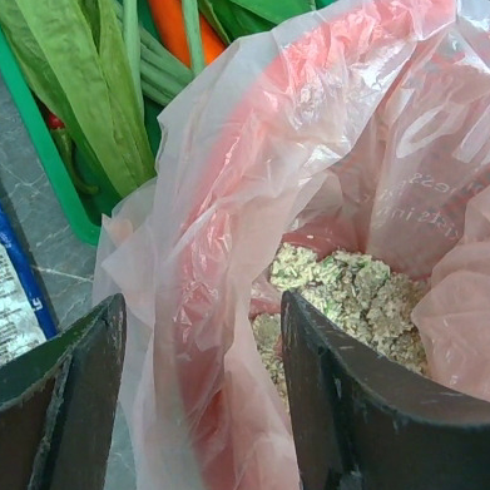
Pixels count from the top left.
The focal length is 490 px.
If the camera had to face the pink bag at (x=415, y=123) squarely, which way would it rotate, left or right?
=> Right.
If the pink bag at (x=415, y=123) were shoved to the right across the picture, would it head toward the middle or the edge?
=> The edge.
